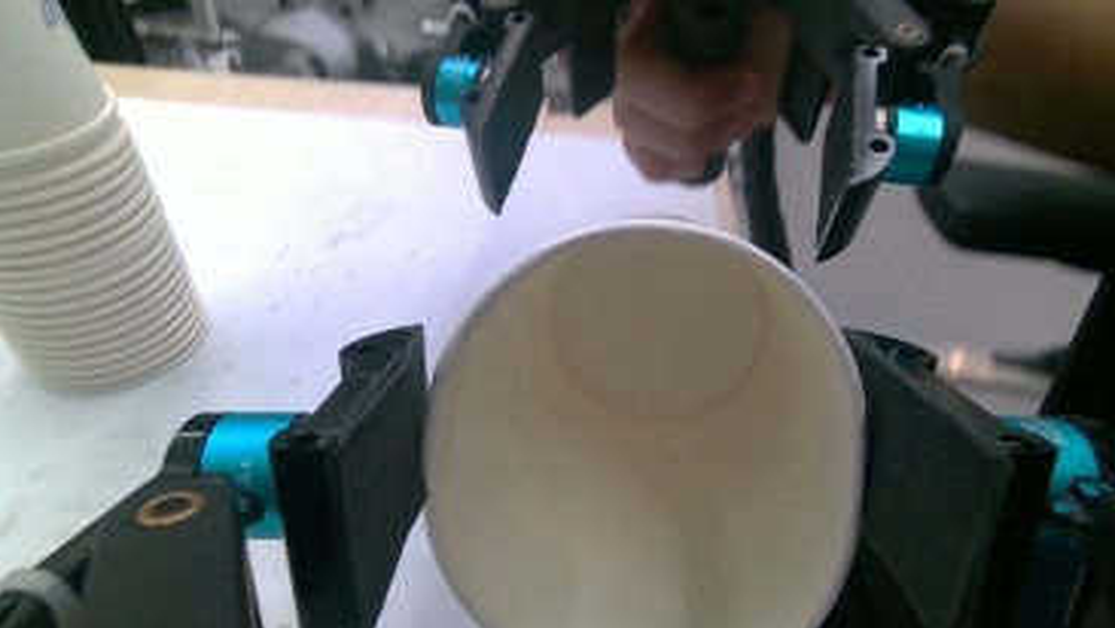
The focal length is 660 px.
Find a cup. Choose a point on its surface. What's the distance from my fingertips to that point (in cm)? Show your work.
Where the fingertips would meet: pixel (626, 409), depth: about 11.4 cm
Cup: pixel (644, 446), depth: about 14.5 cm
Ahead = object depth - fingertip depth = 14.5 - 11.4 = 3.1 cm
Right of the fingertips: about 0.7 cm
Down from the fingertips: about 1.0 cm
Straight-line distance = sqrt(ahead^2 + right^2 + down^2) = sqrt(3.1^2 + 0.7^2 + 1.0^2) = 3.3 cm
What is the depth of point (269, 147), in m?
0.444
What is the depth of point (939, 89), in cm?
13.7
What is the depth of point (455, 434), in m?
0.105
